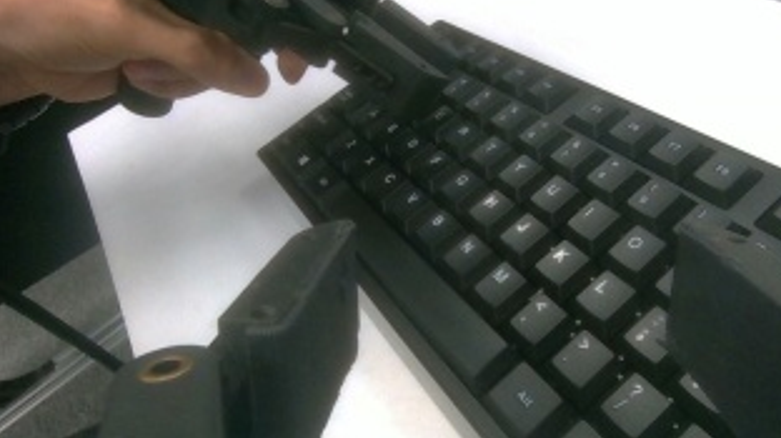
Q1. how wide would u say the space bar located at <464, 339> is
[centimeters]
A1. My estimate is 1.7 cm.

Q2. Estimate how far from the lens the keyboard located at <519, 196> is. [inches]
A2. Approximately 8.0 in.

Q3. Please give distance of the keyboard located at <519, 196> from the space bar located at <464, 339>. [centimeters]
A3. roughly 6.0 cm

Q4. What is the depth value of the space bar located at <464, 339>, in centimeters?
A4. Estimated at 17.2 cm.

